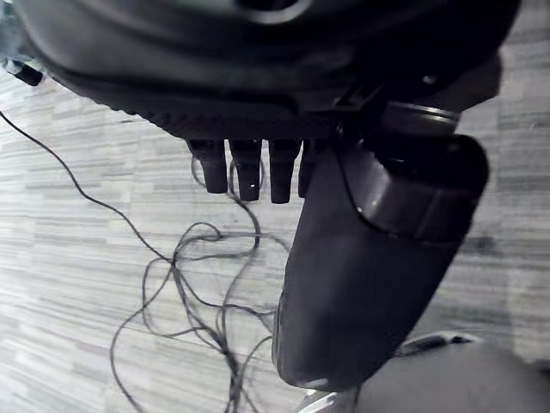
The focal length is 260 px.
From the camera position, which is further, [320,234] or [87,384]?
[87,384]

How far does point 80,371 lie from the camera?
90.1 centimetres

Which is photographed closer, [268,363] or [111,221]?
[268,363]

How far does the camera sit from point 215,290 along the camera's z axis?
2.442 ft

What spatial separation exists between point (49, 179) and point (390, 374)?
4.632 feet

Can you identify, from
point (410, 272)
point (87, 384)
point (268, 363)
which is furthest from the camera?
point (87, 384)

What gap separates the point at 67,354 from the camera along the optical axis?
931 millimetres

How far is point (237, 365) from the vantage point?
0.696 meters

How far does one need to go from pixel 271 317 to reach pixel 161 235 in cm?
44.6

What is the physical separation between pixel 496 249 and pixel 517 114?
0.892ft

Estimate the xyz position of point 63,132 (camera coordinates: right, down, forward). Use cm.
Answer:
(-93.7, -36.1, 110.0)

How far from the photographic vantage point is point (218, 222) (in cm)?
76.5

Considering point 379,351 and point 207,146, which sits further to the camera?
point 207,146

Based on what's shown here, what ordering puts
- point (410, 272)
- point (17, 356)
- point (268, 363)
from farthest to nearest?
1. point (17, 356)
2. point (268, 363)
3. point (410, 272)

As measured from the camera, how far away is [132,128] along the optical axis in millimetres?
948

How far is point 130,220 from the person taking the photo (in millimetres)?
895

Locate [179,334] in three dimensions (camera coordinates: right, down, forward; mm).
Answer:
(-315, 340, 773)

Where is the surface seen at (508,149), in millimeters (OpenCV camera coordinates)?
(438, -136, 517)

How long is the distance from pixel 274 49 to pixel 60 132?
146.9cm

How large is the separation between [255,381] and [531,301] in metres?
0.619

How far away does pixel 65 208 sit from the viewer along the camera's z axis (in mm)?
1029

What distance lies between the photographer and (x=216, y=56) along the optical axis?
0.045 metres
